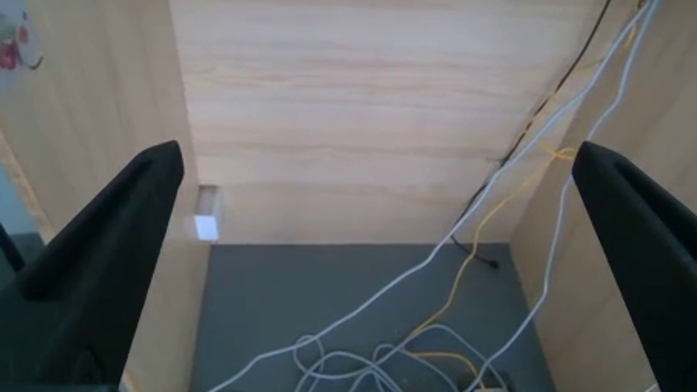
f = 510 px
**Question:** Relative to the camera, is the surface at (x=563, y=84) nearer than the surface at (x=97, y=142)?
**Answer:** No.

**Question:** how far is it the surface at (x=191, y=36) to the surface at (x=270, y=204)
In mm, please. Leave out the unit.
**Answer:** 408

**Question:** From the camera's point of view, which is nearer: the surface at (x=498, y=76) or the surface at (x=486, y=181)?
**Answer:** surface at (x=498, y=76)

